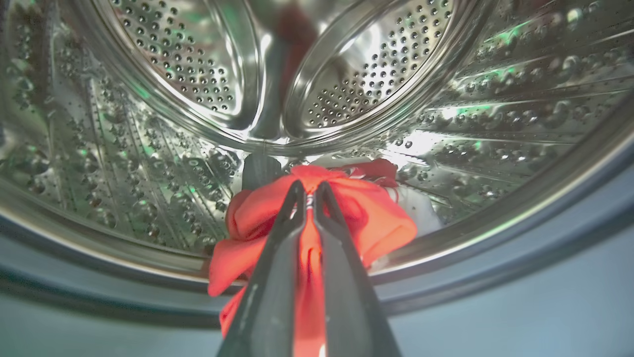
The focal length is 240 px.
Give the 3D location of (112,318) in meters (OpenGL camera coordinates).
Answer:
(-0.110, -0.079, -0.127)

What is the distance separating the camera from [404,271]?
7.87 inches

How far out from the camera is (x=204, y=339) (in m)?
0.155

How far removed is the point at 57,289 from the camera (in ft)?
0.358

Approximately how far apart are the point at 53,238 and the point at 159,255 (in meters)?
0.062

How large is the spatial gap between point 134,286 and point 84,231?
43 millimetres

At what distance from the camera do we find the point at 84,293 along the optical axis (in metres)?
0.120

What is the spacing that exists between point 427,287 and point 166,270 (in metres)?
0.190

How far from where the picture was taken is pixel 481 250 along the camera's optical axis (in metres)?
0.180

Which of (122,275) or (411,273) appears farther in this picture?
(411,273)

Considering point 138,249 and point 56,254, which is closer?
point 56,254

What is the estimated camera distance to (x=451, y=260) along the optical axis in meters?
0.189

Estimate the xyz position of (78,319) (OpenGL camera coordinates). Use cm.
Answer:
(-11.6, -7.1, -11.2)

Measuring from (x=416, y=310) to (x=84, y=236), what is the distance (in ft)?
0.719

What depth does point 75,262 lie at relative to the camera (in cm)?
12.1

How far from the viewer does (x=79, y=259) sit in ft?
0.405

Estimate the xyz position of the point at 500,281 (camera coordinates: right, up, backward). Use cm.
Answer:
(12.4, -7.4, -16.0)

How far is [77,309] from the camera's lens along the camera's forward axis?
114 mm

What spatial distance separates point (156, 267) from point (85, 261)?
0.136ft

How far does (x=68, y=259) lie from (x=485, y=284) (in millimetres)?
250

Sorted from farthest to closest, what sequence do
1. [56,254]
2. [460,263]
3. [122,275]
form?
[460,263] > [122,275] > [56,254]

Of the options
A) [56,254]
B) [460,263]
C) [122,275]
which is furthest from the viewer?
[460,263]
